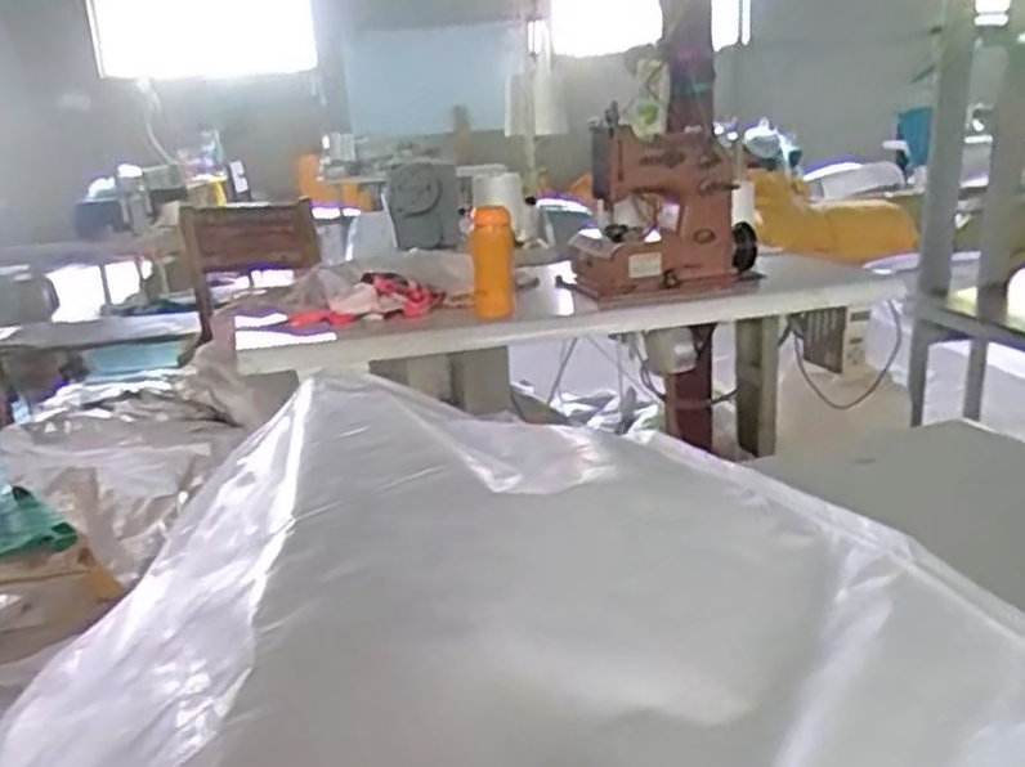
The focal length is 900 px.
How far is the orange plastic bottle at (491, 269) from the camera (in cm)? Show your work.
Opposite edges: (490, 205), (493, 319)
Actual span ≈ 19.0 cm
Apparent span = √((493 - 490)² + (319 - 205)²) = 114 px
Distance = focal length · actual span / apparent span = 900 · 19.0 / 114 = 150.0 cm
